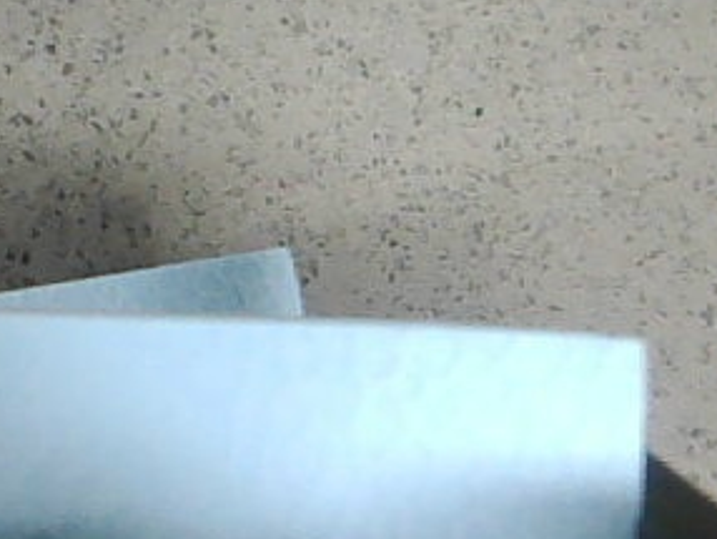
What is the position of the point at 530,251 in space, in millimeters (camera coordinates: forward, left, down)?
(299, -41, -4)

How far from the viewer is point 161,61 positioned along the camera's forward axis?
0.26m

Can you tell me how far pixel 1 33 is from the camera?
243 millimetres

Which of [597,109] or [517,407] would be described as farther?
[597,109]

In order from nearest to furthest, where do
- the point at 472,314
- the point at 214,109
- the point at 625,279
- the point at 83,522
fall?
the point at 83,522 → the point at 214,109 → the point at 472,314 → the point at 625,279

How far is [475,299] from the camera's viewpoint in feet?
0.95

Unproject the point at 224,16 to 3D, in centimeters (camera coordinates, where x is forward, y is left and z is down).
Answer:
(26.8, 2.9, -5.6)

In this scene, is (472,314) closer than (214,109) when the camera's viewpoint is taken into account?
No

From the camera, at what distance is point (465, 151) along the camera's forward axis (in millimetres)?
294

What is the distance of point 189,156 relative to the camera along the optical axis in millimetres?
259

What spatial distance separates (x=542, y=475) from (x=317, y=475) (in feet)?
0.06

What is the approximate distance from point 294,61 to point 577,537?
194 mm

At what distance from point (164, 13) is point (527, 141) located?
9.6 cm

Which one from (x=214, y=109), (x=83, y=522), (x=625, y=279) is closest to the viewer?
(x=83, y=522)

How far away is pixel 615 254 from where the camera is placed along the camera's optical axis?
0.31 m

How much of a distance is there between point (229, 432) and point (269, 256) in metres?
0.11

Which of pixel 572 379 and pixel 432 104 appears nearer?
pixel 572 379

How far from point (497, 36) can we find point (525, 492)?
22.2cm

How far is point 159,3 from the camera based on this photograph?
0.26 m

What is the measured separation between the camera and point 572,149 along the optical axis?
30.9 cm

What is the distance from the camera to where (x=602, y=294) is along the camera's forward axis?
0.31 metres

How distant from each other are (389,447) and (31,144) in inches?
6.68

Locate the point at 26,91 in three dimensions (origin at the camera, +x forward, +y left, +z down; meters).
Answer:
(0.244, 0.068, -0.036)
